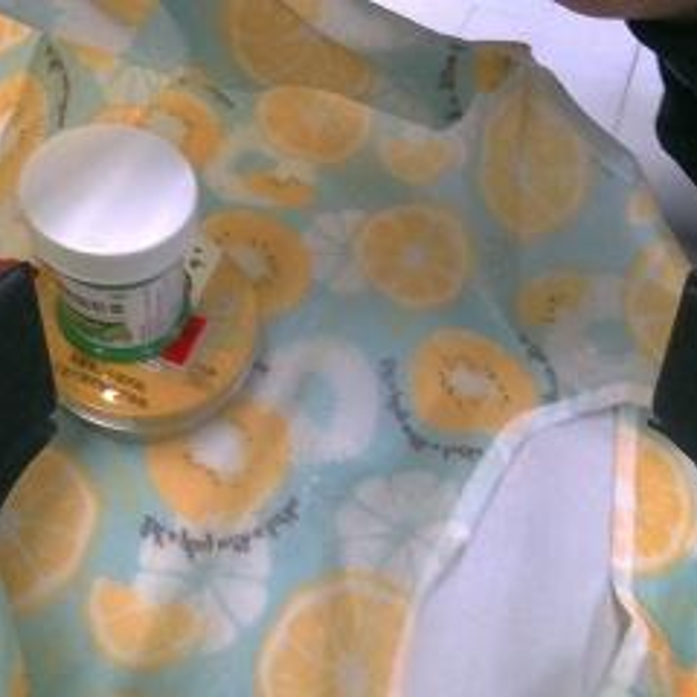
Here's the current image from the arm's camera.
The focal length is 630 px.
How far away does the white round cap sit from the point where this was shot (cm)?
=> 15.5 cm
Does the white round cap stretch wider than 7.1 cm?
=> no
